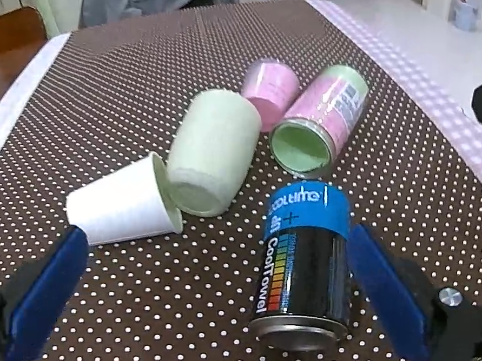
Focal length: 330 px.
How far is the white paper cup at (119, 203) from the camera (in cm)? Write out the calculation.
True span ≈ 5.7 cm
Endpoints: (109, 174), (132, 239)
Span in the image = √((132 - 109)² + (239 - 174)²) = 69 px
Depth = focal length · true span / span in the image = 330 · 5.7 / 69 = 27.3 cm
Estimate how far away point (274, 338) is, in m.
0.177
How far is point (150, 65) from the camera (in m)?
0.557
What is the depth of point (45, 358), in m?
0.195
